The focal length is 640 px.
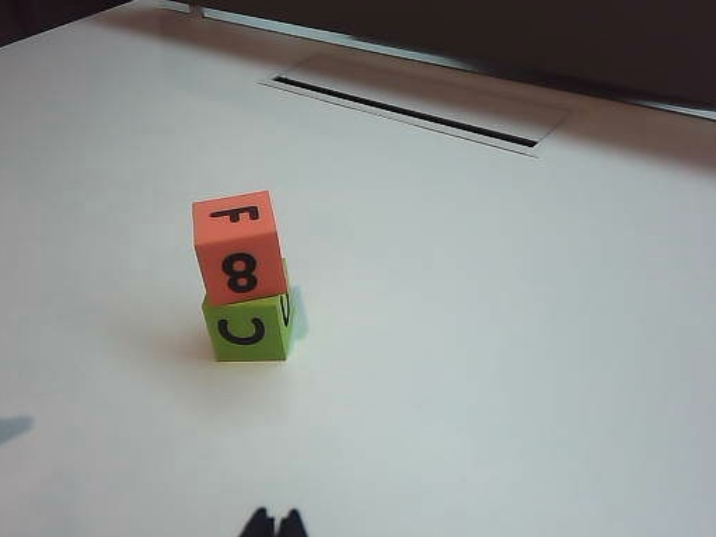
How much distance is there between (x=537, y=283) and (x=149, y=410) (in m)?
0.293

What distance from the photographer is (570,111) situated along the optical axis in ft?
2.328

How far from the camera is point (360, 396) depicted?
40.9 cm

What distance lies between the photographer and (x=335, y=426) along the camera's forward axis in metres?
0.390

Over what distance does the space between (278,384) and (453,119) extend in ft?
1.354

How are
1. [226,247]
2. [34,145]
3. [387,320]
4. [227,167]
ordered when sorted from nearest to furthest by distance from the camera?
[226,247]
[387,320]
[227,167]
[34,145]

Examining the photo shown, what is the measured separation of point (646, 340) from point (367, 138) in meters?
0.374

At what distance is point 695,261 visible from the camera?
0.493 metres

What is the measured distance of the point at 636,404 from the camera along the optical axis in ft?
1.278

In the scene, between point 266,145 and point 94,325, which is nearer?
point 94,325

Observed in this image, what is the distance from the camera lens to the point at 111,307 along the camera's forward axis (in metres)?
0.498

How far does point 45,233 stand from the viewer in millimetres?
593

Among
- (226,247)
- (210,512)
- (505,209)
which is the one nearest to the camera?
(210,512)

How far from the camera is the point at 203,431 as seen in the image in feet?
1.293

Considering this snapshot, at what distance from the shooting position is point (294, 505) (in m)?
0.349

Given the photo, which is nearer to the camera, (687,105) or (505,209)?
(505,209)

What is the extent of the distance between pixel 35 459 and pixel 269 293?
0.176 metres

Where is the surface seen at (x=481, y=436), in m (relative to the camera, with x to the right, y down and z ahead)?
(0.073, 0.100, 0.378)

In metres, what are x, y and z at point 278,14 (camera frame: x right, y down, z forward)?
(-0.120, -0.379, 0.967)

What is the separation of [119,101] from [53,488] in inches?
23.49

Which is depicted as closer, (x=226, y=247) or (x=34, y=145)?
(x=226, y=247)

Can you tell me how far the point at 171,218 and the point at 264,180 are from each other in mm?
101

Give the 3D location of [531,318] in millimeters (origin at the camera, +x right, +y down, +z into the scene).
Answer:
(123, 36, 455)
